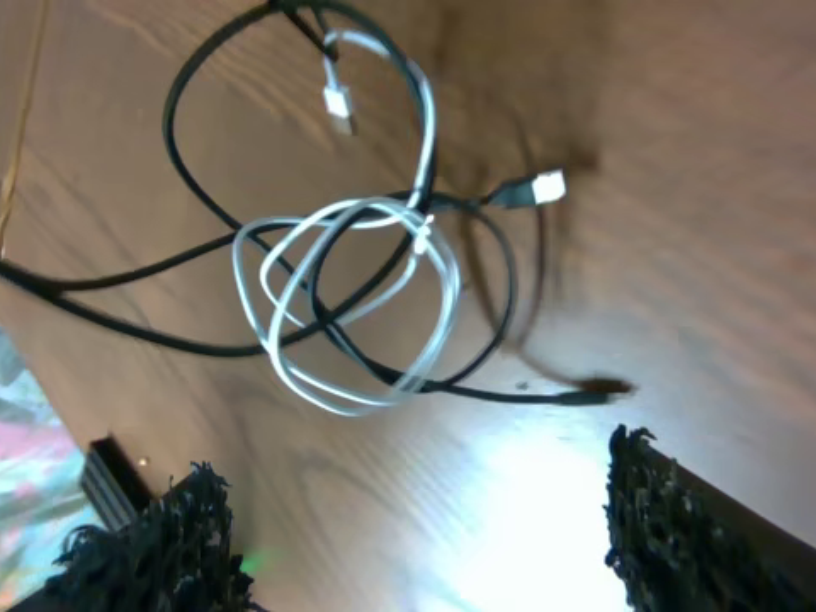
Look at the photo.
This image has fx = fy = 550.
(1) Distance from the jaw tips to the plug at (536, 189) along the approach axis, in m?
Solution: 0.205 metres
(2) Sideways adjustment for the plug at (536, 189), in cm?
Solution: right by 6.7 centimetres
